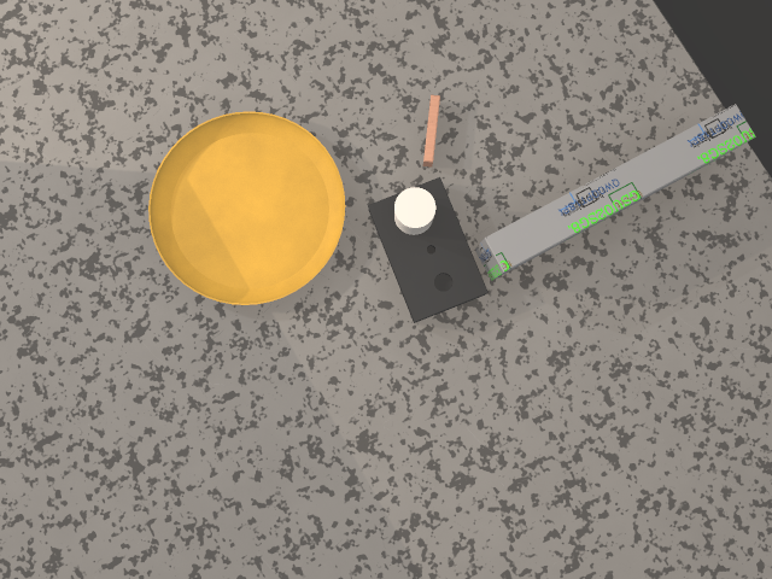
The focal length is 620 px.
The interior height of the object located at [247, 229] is 1.0 cm.
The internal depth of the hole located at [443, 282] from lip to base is 0.5 cm.
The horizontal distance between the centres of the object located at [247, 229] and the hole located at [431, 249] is 14.0 cm.
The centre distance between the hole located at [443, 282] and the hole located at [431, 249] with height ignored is 2.5 cm.
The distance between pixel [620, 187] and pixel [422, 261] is 14.4 cm.
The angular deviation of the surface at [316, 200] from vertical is 90 deg.
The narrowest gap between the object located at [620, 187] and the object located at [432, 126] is 7.1 cm.
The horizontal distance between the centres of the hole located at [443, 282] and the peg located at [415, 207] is 5.3 cm.
